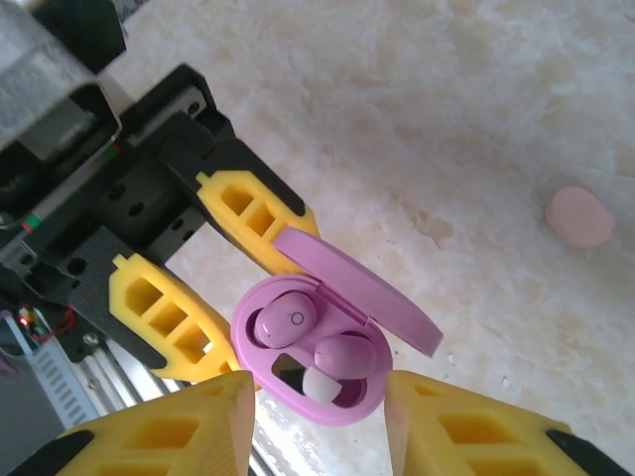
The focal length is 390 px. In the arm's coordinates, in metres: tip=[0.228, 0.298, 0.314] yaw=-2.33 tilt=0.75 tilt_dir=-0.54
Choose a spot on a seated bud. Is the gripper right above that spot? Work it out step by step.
Seated bud: pixel (283, 319)
Where the gripper would land: (341, 380)
Error right in the image ≈ -0.018 m
Error up in the image ≈ 0.019 m
Image right, in the arm's axes = (cos(yaw), sin(yaw)) = (cos(-2.33), sin(-2.33)) = (-0.688, -0.725)
Image up, in the arm's axes = (-sin(yaw), cos(yaw)) = (0.725, -0.688)
Move = error right × image right + error up × image up = -0.018 × (-0.688, -0.725) + 0.019 × (0.725, -0.688) = (0.026, 0.000) m
Target = tip + move = (0.228, 0.298) + (0.026, 0.000) = (0.254, 0.298) m
Length of the move = √(0.026² + 0.000²) = 0.026 m
Lined up (within 0.02 m)? 0.026 ≥ 0.02, so no
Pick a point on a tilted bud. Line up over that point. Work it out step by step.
Tilted bud: pixel (347, 355)
Where the gripper would land: (341, 380)
Error right in the image ≈ 0.002 m
Error up in the image ≈ 0.008 m
Image right, in the arm's axes = (cos(yaw), sin(yaw)) = (cos(-2.33), sin(-2.33)) = (-0.688, -0.725)
Image up, in the arm's axes = (-sin(yaw), cos(yaw)) = (0.725, -0.688)
Move = error right × image right + error up × image up = 0.002 × (-0.688, -0.725) + 0.008 × (0.725, -0.688) = (0.004, -0.007) m
Target = tip + move = (0.228, 0.298) + (0.004, -0.007) = (0.232, 0.291) m
Length of the move = √(0.004² + (-0.007)²) = 0.008 m
Lined up to begin with (within 0.02 m)? 0.008 < 0.02, so yes
